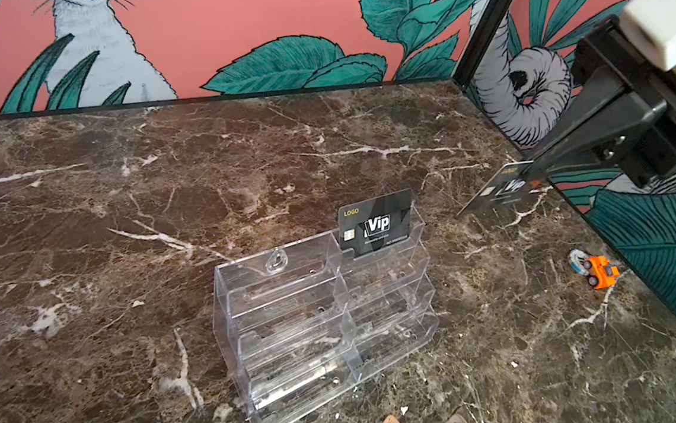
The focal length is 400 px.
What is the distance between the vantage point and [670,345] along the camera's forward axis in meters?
0.50

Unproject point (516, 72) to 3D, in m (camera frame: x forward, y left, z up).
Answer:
(0.783, -0.361, 0.261)

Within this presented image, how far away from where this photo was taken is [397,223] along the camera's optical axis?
1.297ft

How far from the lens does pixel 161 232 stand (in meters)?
0.43

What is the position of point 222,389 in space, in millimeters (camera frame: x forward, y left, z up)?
(346, 97, -143)

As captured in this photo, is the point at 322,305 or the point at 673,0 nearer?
the point at 673,0

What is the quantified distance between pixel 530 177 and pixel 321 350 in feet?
0.79

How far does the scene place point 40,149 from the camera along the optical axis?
45.9 centimetres

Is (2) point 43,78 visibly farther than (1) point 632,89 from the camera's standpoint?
Yes

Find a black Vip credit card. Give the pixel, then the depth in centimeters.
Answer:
(503, 190), 28.6 centimeters

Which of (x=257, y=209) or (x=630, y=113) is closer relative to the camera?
(x=630, y=113)

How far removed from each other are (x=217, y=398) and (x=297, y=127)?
0.36 m

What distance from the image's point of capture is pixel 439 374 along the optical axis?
0.40 m

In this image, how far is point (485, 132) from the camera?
0.73 metres

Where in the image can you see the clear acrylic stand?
(308, 332)

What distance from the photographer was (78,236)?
16.02 inches

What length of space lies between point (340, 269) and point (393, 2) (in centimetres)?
49.3

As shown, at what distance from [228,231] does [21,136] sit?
233mm

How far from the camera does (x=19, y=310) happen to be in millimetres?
353
